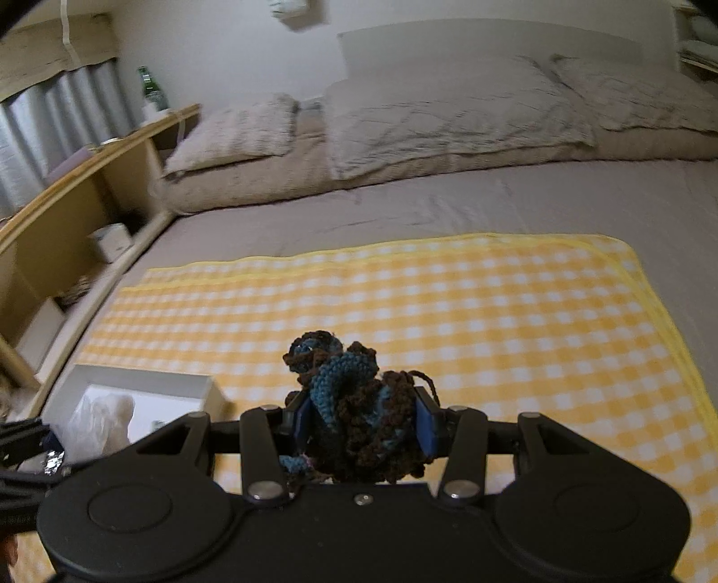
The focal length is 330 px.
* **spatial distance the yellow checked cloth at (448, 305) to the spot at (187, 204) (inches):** 32
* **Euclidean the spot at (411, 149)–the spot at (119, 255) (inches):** 33
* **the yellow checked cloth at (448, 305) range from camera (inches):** 17
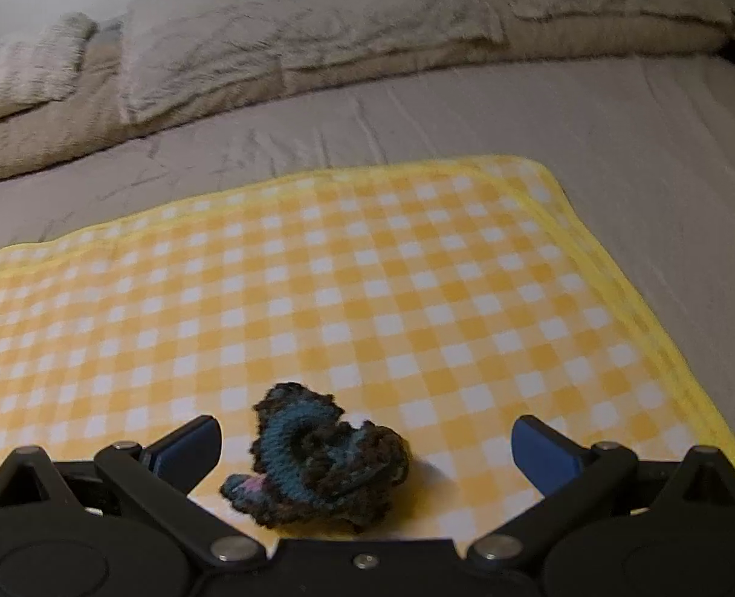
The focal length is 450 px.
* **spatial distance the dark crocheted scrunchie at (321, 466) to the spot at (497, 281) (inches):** 9
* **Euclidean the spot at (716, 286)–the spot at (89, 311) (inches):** 23
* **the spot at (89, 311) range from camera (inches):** 15
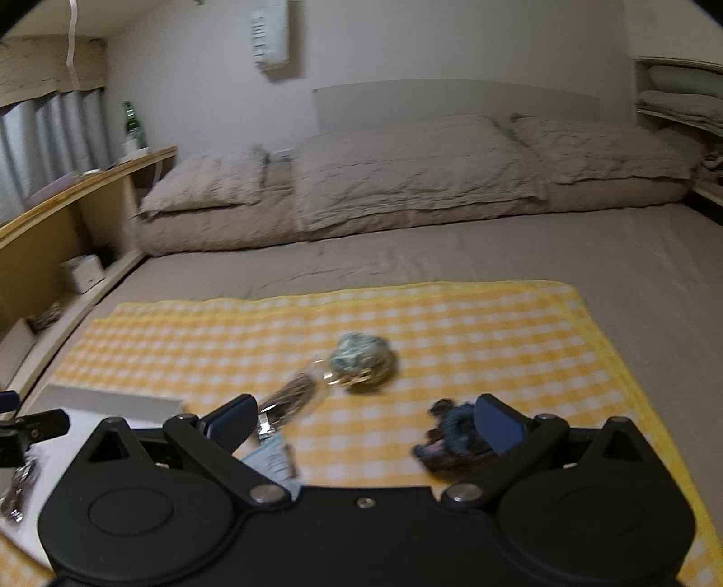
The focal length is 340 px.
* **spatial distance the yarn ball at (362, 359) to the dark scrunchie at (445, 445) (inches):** 6
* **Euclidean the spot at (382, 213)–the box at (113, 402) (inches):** 29
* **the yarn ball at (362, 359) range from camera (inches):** 16
